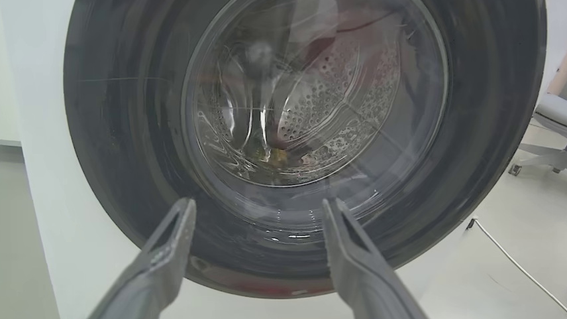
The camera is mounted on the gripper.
the surface at 379,215 camera range:
45.1 centimeters
range the surface at 379,215 to the surface at 153,75:
33.4 centimeters
which nearer the surface at 469,0 vs the surface at 542,196:
the surface at 469,0
